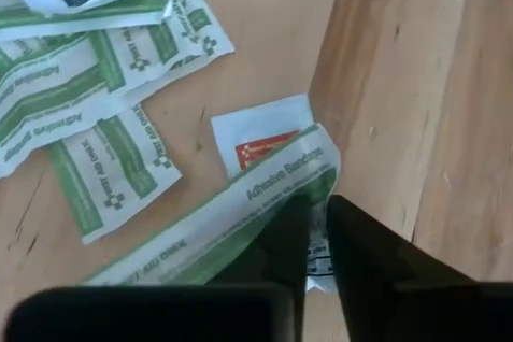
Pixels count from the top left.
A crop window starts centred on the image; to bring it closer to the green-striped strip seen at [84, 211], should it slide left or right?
left
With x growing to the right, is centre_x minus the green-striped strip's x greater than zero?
yes
